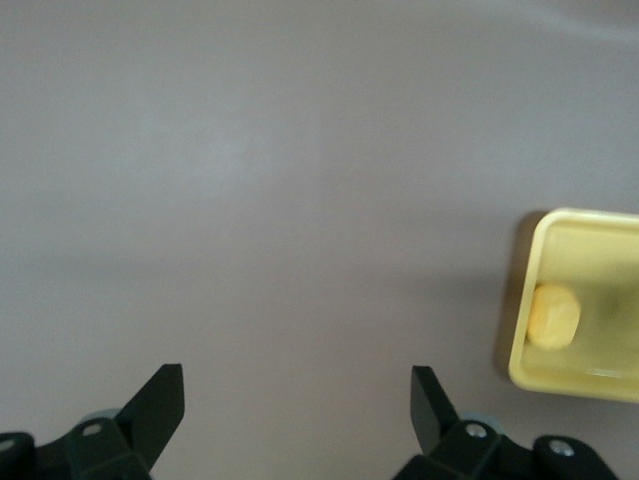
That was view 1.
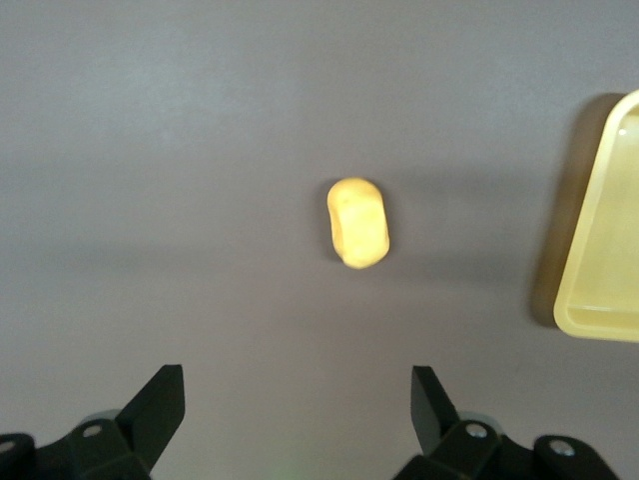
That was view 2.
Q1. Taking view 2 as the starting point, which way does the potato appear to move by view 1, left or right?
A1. right

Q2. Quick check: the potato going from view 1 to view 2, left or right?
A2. left

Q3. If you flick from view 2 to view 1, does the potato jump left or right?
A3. right

